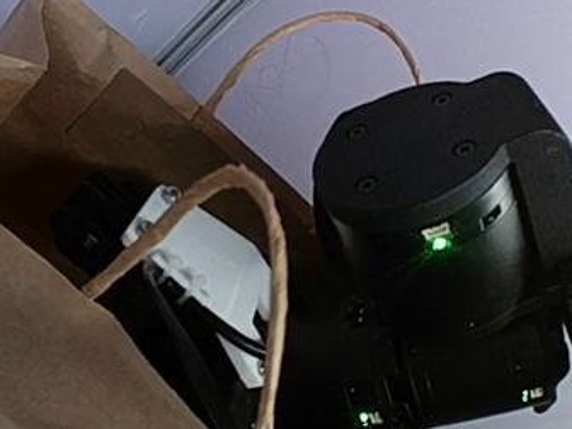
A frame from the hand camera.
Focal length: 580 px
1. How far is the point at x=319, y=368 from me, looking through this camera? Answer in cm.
Around 20.2 cm.
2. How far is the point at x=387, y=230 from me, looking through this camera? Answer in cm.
Around 13.7 cm.
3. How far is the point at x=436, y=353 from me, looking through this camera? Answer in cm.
Around 18.6 cm.
